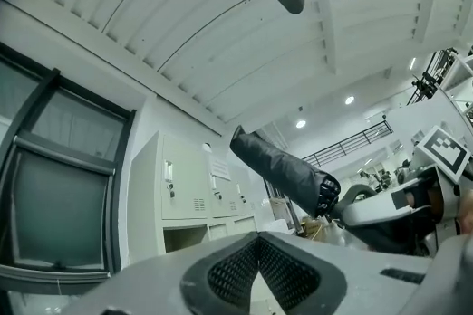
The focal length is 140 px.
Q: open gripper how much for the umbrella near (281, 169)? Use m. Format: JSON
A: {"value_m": 0.055}
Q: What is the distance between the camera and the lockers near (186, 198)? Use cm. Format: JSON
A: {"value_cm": 60.4}
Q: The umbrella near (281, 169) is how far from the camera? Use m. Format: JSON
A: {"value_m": 0.200}
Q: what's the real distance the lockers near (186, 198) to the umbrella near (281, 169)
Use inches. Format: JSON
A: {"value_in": 22.2}
